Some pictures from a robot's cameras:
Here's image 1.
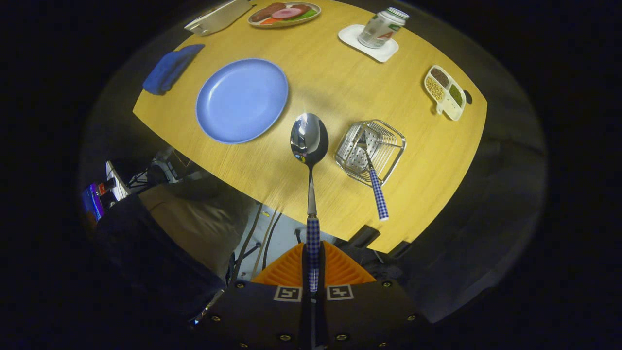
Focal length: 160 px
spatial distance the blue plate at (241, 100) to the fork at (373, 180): 30 cm
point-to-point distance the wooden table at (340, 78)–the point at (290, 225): 129 cm
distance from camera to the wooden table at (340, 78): 26 cm
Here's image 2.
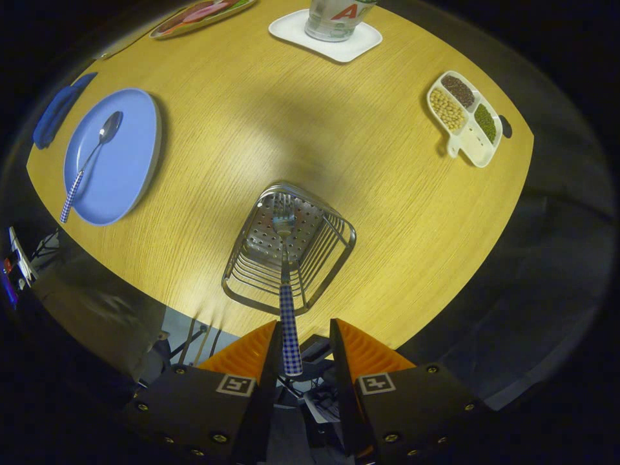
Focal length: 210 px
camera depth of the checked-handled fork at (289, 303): 16 cm
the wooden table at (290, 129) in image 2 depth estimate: 21 cm
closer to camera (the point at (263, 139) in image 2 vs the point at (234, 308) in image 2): The point at (263, 139) in image 2
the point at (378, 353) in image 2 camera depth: 9 cm
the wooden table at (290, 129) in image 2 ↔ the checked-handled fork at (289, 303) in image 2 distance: 20 cm
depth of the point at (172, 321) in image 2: 116 cm
